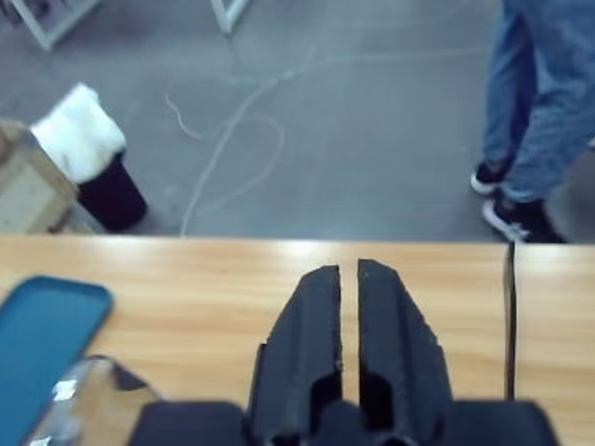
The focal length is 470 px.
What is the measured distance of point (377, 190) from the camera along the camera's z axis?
1.716 metres

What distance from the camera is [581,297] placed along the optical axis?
1.554ft

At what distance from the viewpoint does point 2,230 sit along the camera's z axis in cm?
131.5

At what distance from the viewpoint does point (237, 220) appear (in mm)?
1781

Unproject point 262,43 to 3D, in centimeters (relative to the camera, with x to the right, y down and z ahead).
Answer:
(-17.4, -93.8, 265.9)

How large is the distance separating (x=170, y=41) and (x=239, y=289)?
2.657m

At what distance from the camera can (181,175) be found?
2050mm

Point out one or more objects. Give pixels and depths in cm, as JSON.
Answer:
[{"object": "person", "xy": [556, 51], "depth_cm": 103.7}]

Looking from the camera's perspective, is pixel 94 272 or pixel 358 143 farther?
pixel 358 143

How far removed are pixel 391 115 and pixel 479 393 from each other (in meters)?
1.689

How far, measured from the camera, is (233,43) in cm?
273.5

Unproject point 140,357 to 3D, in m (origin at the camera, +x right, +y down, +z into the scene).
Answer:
(-0.187, 0.160, 0.558)

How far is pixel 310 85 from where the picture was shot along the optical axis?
228.6 centimetres

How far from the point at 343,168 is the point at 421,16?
113.7cm

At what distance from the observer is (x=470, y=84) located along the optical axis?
201.6 cm

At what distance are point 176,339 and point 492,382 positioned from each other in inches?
14.31

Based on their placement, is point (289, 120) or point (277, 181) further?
point (289, 120)

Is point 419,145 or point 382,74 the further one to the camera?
point 382,74
